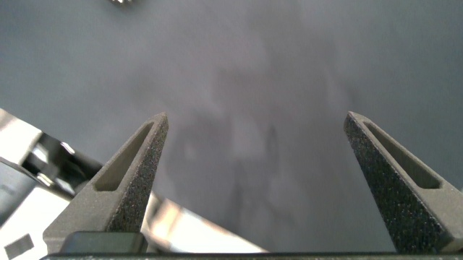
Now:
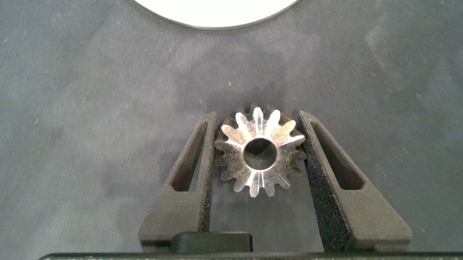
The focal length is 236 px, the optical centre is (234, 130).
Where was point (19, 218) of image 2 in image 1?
out of view
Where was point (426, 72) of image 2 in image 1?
out of view
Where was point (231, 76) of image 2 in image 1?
out of view
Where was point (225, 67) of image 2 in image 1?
out of view
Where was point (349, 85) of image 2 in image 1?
out of view
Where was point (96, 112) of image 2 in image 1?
out of view
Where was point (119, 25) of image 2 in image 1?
out of view
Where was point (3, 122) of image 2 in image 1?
out of view
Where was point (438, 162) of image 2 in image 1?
out of view
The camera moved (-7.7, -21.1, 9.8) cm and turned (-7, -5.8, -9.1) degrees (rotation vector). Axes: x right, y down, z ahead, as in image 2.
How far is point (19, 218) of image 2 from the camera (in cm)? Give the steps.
Match in image 1: out of view, so can't triangulate
Depth ≈ 15.0 cm
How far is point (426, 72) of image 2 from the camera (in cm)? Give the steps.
Match in image 1: out of view, so can't triangulate
Depth ≈ 12.5 cm
